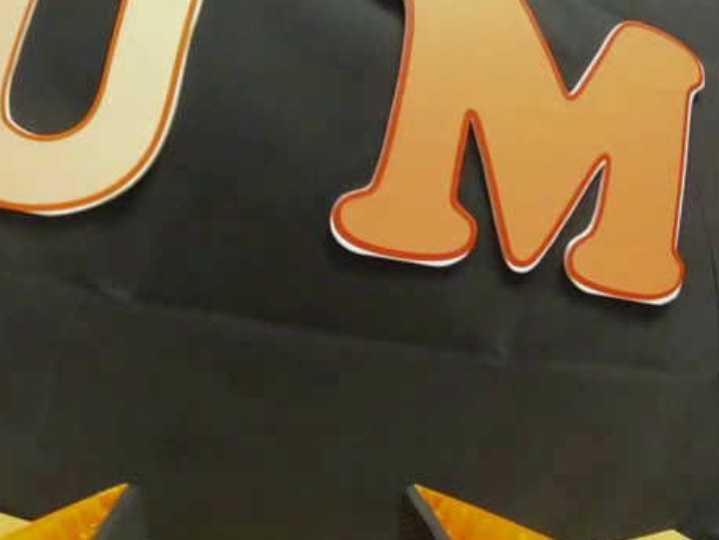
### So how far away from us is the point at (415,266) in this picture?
42.0 cm

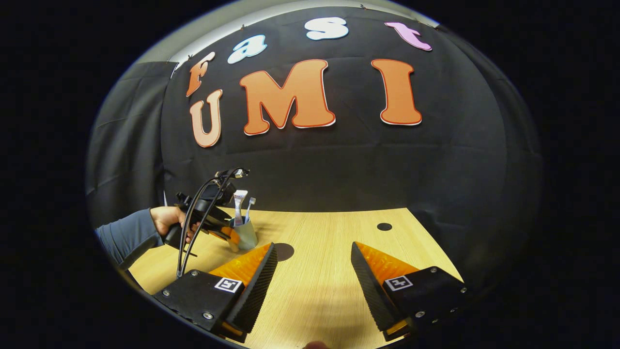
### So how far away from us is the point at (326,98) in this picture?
45.8 cm

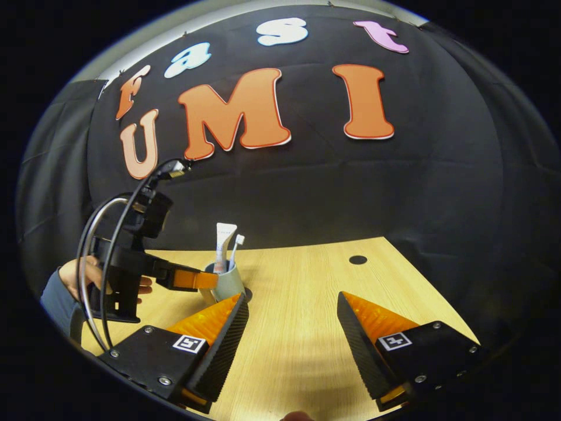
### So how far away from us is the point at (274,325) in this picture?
30.0 cm

